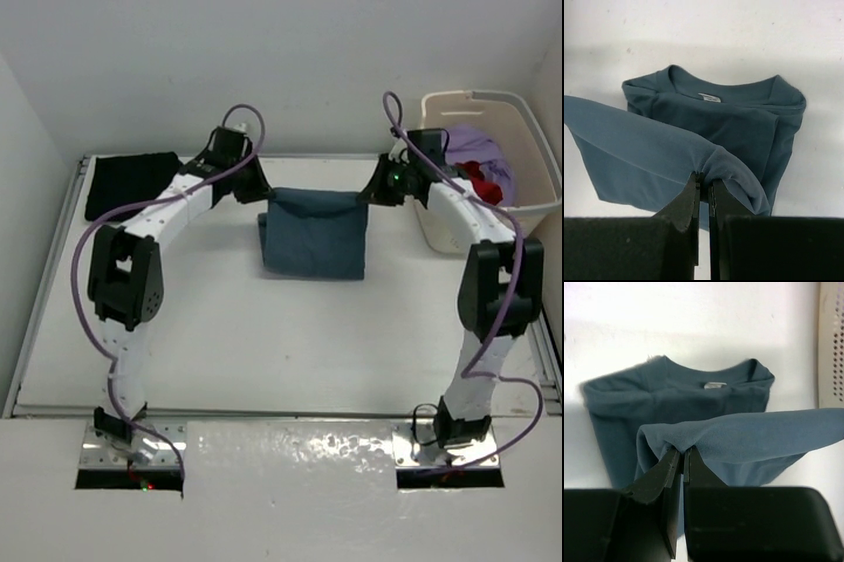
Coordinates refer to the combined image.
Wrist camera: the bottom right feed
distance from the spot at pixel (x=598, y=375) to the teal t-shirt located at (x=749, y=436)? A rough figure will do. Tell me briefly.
168 mm
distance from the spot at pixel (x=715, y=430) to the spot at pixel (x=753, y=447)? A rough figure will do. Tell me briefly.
36 mm
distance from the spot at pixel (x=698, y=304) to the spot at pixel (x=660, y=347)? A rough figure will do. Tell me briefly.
76 mm
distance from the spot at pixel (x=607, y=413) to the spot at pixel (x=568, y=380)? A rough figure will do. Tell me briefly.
49 mm
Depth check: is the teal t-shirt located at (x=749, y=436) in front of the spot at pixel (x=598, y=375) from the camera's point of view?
Yep
